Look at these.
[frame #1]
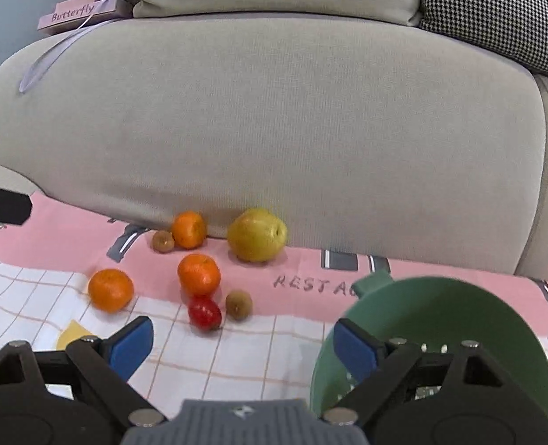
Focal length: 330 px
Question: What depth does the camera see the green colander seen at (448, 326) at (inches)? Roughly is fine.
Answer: 9

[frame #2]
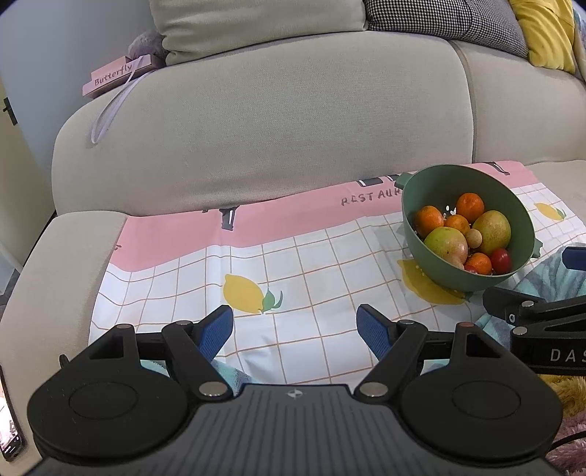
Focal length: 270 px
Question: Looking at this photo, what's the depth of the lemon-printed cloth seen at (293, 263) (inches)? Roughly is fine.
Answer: 15

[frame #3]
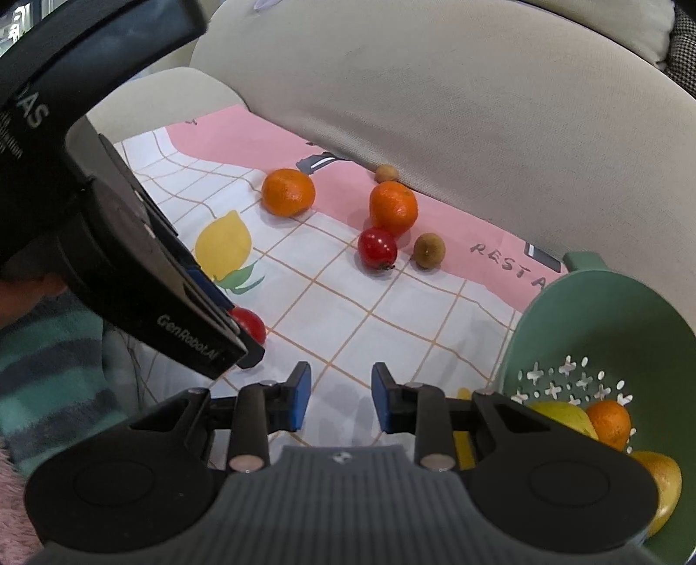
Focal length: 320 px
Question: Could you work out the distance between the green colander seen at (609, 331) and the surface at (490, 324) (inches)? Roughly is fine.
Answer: 3

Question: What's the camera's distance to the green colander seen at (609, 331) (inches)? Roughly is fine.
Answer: 5

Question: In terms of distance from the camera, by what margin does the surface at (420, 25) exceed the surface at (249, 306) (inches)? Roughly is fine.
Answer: 2

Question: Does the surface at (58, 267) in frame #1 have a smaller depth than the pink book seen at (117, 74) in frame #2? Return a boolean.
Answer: True

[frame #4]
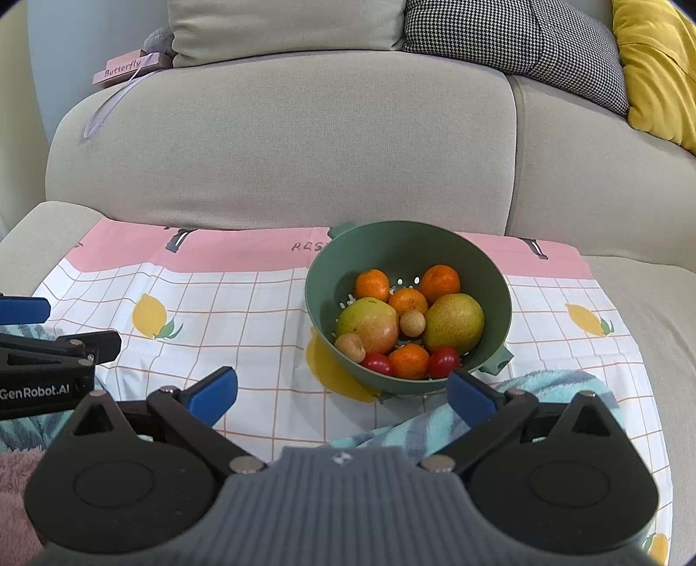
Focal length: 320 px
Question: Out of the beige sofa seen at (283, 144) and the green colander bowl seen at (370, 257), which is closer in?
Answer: green colander bowl

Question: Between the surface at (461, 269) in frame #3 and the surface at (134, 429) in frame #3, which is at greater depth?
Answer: surface at (461, 269) in frame #3

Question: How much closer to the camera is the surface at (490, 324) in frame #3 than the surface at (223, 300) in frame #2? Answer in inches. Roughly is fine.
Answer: 5

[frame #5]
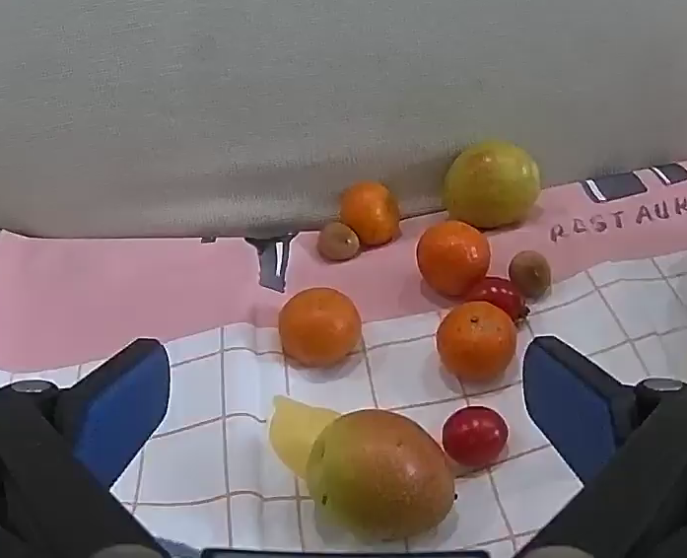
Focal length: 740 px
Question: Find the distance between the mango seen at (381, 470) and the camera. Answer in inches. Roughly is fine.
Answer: 13

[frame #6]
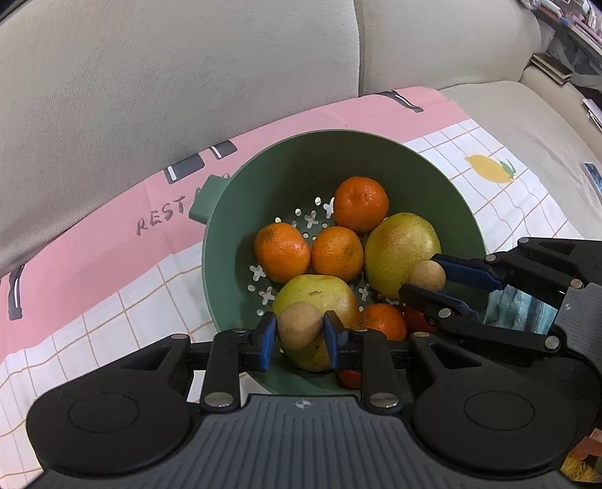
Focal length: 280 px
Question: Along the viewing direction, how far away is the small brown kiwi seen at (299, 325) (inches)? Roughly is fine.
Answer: 5

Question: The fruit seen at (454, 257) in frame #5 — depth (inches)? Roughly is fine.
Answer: 17

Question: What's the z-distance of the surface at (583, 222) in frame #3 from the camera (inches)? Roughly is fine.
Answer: 10

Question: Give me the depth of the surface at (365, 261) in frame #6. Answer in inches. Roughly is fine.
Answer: 8

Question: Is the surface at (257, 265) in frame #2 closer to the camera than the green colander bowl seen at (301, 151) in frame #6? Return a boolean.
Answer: False

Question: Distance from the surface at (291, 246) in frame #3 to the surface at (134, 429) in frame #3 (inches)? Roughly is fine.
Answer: 8

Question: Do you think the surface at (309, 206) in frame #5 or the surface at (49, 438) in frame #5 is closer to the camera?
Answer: surface at (49, 438) in frame #5

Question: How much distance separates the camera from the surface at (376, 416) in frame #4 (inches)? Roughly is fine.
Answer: 11

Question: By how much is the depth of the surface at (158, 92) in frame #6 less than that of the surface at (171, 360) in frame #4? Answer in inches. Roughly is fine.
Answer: 3

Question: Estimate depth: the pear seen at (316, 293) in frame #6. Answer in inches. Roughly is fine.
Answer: 7

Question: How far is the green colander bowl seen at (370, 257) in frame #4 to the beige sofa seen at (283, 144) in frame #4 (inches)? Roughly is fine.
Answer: 9

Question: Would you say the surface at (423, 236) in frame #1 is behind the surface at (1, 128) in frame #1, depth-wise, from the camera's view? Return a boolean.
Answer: False

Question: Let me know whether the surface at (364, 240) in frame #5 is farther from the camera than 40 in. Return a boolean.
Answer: False

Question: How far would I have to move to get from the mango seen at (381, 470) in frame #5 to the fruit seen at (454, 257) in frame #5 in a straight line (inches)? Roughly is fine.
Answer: 6

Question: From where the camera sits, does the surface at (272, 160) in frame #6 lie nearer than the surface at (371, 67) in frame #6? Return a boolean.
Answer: True

